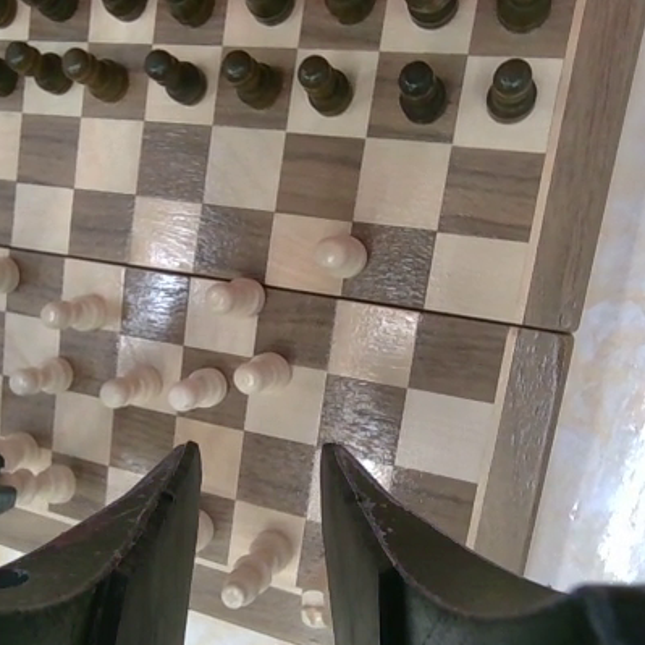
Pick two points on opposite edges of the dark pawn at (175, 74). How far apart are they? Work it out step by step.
True size ≈ 2.6 cm
Endpoints: (152, 51), (200, 99)
Apparent size = sqrt((200 - 152)^2 + (99 - 51)^2) = 68 px
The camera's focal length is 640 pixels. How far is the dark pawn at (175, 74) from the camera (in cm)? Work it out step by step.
Distance = focal length * true size / apparent size = 640 * 2.6 / 68 = 24.5 cm
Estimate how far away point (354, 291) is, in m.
0.23
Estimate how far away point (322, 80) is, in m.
0.21
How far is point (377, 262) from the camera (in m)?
0.23
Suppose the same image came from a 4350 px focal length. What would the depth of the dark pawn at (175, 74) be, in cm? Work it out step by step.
Distance = focal length * true size / apparent size = 4350 * 2.6 / 68 = 166.3 cm
